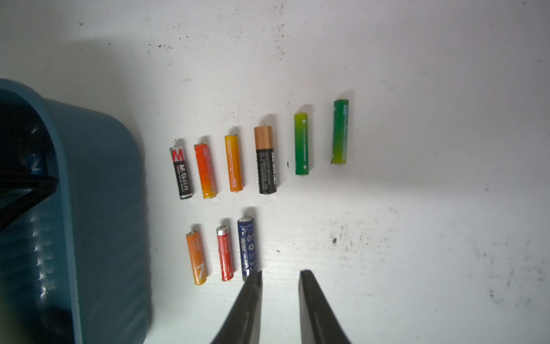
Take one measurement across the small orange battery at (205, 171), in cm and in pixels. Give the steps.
True size: about 4.2 cm
Edges: (200, 144), (210, 197)
Size in pixels = sqrt((210 - 200)^2 + (197 - 144)^2) = 54 px
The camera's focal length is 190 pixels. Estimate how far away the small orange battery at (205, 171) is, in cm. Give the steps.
Depth = focal length * true size / size in pixels = 190 * 4.2 / 54 = 14.8 cm
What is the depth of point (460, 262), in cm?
13.8
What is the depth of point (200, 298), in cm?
18.0
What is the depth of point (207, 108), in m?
0.161
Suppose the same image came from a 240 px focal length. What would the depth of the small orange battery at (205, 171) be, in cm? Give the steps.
Depth = focal length * true size / size in pixels = 240 * 4.2 / 54 = 18.7 cm
